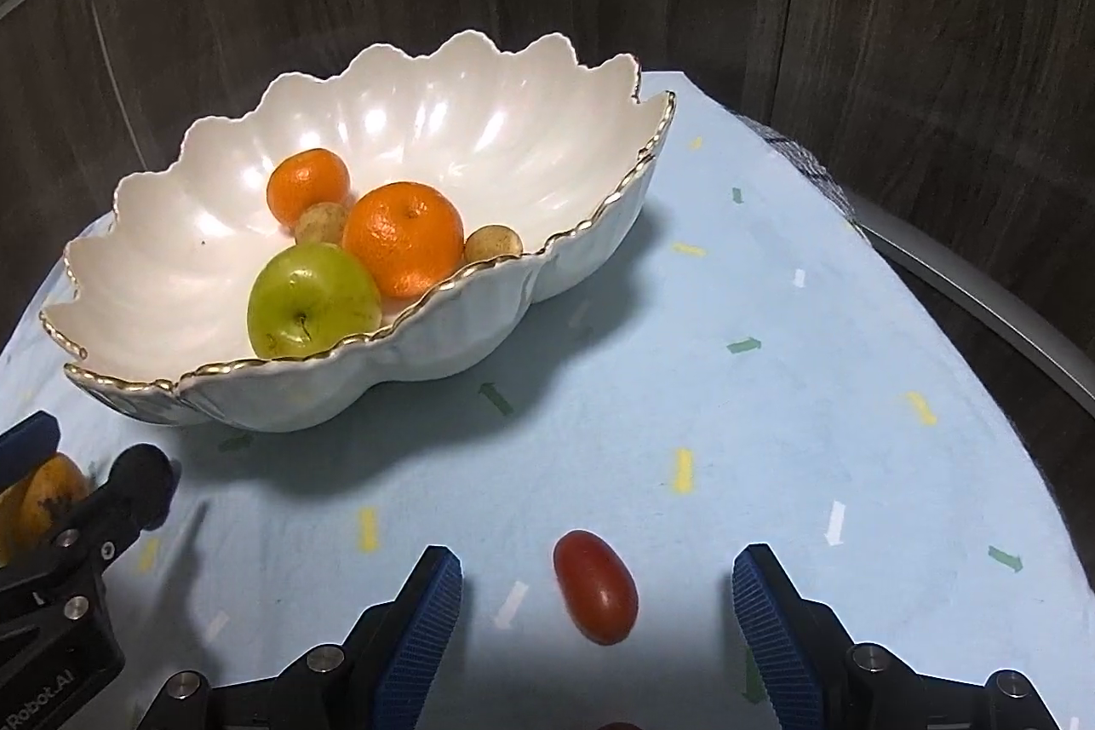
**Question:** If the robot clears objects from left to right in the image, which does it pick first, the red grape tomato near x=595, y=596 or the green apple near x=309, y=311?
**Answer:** the green apple

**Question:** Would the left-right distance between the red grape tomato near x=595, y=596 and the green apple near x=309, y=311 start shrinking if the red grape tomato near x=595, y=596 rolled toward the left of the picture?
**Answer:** yes

